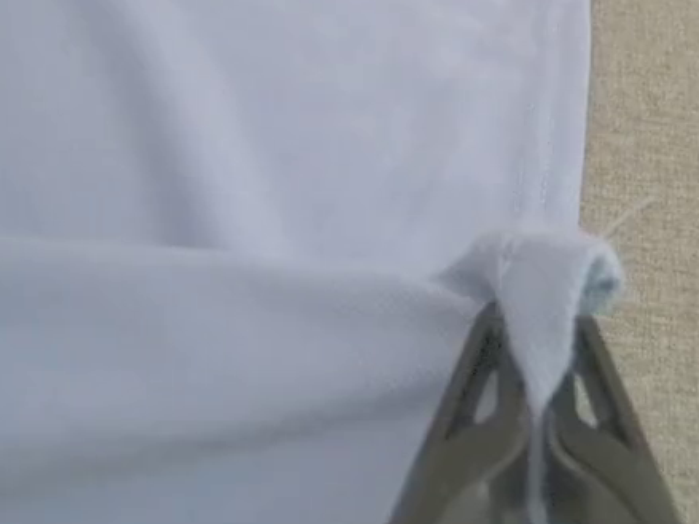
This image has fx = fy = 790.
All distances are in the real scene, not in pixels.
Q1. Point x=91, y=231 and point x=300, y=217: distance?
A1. About 5.0 centimetres.

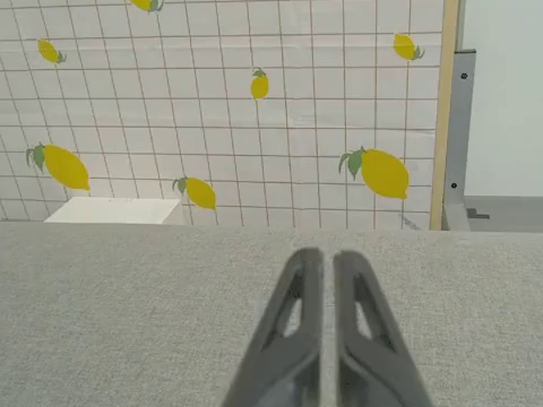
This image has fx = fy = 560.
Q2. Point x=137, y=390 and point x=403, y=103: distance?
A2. About 69.3 centimetres.

